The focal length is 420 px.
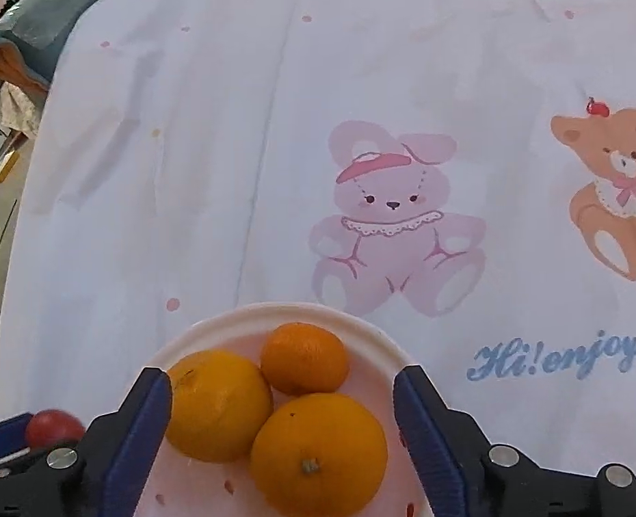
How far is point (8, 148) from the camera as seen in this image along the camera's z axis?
6.495ft

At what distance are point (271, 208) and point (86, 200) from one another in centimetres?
17.9

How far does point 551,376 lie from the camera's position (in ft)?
0.592

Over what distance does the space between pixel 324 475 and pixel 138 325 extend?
179mm

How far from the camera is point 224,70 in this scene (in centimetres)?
39.4

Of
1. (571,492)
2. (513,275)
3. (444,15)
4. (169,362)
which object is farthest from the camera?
(444,15)

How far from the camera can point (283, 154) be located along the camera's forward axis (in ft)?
1.035

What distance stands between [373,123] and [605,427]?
0.842 feet

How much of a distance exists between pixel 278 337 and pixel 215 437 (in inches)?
2.31

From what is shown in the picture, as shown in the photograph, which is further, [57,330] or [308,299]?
[57,330]

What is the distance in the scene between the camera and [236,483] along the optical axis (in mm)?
210

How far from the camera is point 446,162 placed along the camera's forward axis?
0.888 feet

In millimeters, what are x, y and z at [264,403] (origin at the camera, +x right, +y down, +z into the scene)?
(-26, 71, 198)

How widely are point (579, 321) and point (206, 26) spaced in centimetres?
49.4

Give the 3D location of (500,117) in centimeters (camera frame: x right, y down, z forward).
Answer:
(13.2, -10.0, 27.2)

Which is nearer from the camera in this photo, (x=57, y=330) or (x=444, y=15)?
(x=57, y=330)

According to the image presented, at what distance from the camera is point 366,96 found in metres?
0.324

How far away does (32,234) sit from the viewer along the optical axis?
33.8 centimetres

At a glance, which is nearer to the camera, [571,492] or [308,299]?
[571,492]

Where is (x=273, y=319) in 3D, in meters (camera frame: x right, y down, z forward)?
(-0.025, 0.034, 0.235)

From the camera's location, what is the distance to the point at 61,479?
0.062 metres

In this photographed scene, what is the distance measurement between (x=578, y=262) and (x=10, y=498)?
0.842ft

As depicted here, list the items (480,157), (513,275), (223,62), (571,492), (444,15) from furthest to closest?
(223,62) → (444,15) → (480,157) → (513,275) → (571,492)
